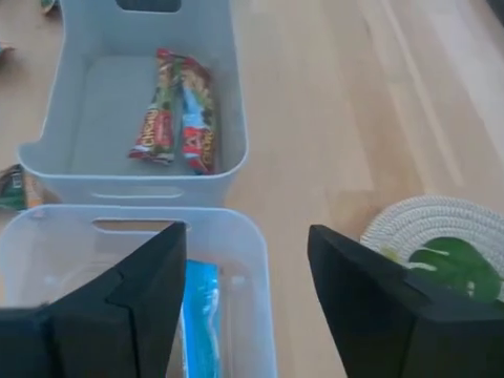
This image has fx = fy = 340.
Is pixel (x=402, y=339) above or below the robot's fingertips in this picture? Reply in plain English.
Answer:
Pixel (x=402, y=339) appears below the robot's fingertips in the picture.
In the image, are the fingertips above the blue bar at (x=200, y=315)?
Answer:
Yes.
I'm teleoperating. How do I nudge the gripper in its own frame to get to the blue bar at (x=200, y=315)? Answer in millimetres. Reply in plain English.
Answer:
To bring the fingertips to the blue bar at (x=200, y=315), the gripper must move 22 mm left, 96 mm down and 79 mm forward.
